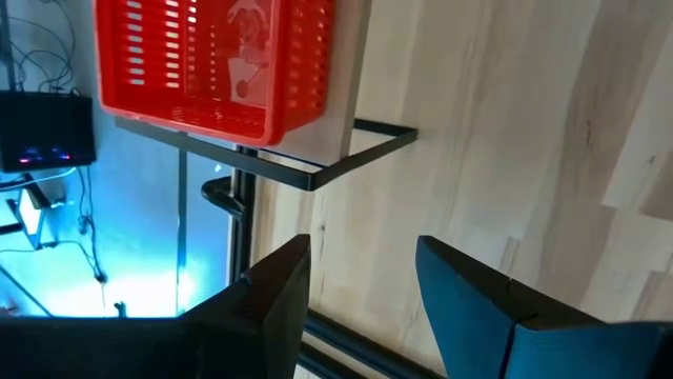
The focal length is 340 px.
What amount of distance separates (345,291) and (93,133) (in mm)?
2657

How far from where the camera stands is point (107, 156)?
7.537 ft

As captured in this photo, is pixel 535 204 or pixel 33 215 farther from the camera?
pixel 33 215

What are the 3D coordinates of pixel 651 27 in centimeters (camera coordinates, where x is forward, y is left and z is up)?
(23.9, -22.1, 11.6)

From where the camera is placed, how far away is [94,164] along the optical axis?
241.9 cm

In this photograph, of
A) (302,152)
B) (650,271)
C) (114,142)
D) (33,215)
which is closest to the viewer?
(302,152)

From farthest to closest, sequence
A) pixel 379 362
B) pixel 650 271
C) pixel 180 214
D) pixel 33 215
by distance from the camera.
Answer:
pixel 33 215 → pixel 180 214 → pixel 379 362 → pixel 650 271

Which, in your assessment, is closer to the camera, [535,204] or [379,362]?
[535,204]

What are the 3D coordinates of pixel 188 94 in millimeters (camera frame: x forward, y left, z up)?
(260, 115, 76)

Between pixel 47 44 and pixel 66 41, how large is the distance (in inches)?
10.09

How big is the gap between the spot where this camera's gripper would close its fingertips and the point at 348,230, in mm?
291

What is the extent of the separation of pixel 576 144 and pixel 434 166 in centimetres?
11.7

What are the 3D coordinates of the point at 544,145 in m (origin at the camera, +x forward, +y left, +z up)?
(0.284, -0.173, 0.039)

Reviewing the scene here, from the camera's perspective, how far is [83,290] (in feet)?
9.589

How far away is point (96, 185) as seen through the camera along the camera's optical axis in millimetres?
2460

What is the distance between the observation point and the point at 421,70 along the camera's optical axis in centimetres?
32.4

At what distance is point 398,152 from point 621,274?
215mm

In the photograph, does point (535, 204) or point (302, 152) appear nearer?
point (302, 152)

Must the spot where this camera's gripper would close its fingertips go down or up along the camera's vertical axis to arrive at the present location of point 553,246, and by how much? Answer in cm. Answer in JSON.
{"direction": "down", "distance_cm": 2.8}

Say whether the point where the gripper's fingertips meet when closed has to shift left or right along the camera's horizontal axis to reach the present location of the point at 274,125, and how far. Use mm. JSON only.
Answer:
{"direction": "left", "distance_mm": 39}

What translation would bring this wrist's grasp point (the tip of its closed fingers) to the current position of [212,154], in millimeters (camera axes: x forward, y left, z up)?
(114, 93, 44)

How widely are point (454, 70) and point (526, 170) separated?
0.359ft

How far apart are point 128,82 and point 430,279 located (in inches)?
9.49

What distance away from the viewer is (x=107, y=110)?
0.222m

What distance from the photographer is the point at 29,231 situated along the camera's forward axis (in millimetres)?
2916

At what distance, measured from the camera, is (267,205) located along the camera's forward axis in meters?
0.456

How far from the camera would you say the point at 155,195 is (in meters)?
2.103
